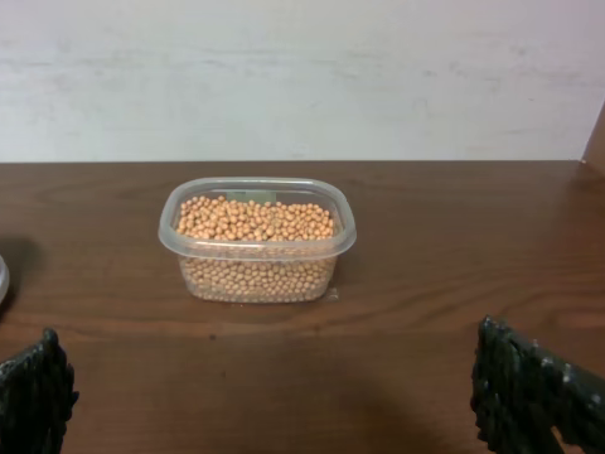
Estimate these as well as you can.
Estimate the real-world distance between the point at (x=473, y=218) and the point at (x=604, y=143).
approx 12 in
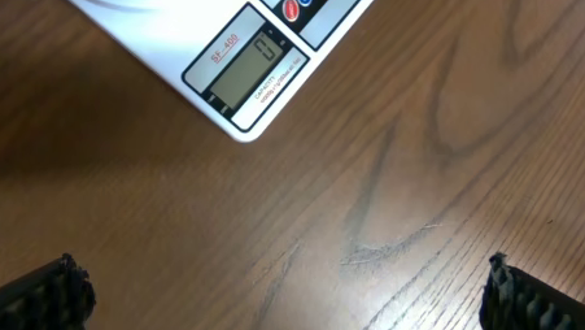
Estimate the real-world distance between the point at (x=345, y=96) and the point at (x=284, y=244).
approx 4 in
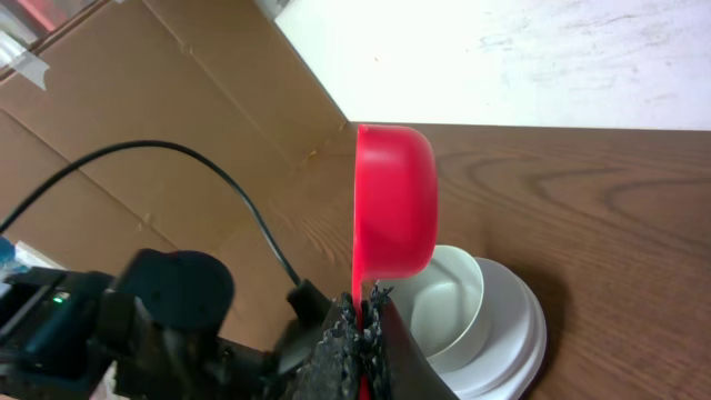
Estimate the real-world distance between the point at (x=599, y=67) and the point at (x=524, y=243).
approx 8 in
